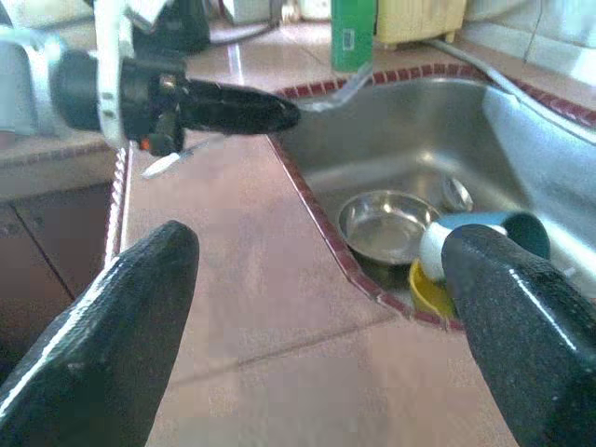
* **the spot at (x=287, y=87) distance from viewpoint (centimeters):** 52.3
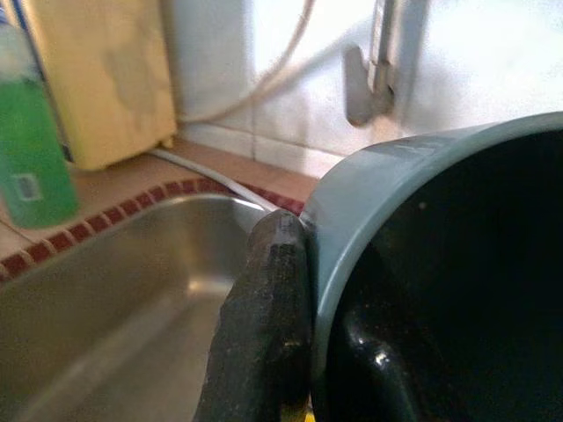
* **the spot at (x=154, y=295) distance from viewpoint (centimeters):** 43.3
